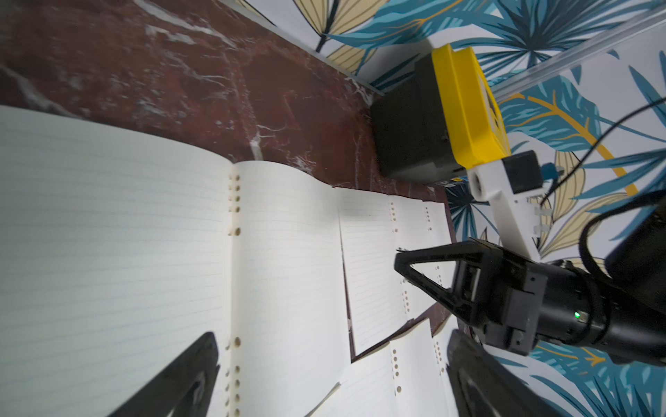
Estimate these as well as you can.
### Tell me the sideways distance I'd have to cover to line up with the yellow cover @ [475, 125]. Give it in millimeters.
202 mm to the right, roughly.

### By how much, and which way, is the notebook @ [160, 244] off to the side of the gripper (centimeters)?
Maybe 12.8 cm to the left.

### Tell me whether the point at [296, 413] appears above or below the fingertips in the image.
In the image, the point at [296, 413] is below the fingertips.

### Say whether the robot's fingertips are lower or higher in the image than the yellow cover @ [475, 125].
The robot's fingertips are lower in the image.

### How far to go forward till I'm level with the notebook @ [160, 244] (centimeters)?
Around 8.2 cm to go.

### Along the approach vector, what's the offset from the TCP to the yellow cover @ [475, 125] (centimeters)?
Something like 28.0 cm.

